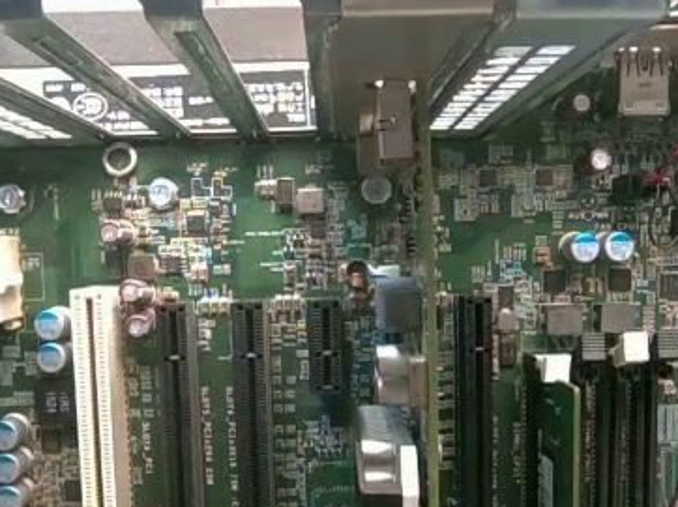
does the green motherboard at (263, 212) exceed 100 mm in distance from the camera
yes
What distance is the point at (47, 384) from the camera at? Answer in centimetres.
20.2 cm, roughly.
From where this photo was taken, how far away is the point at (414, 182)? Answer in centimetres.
Approximately 20.4 cm.
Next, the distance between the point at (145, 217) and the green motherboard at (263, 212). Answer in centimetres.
The distance is about 3.2 cm.
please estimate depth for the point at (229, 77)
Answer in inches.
Roughly 5.3 in from the viewpoint.
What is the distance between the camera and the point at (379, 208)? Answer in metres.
Approximately 0.206 m.
